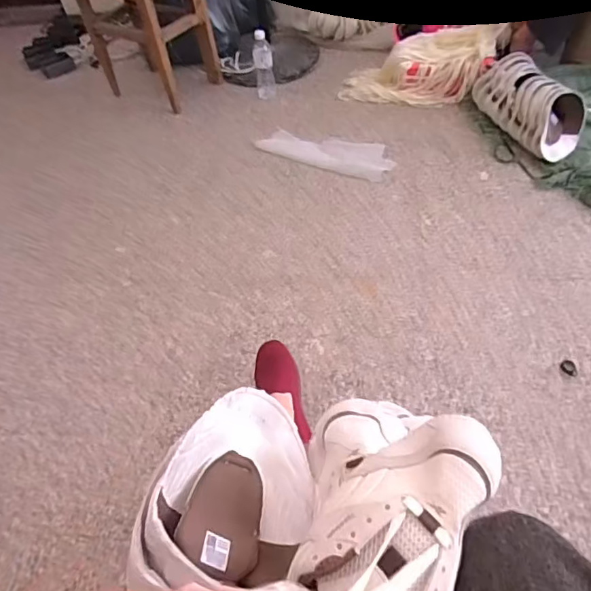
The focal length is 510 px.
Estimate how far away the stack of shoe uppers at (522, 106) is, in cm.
148.3
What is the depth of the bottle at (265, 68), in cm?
167.9
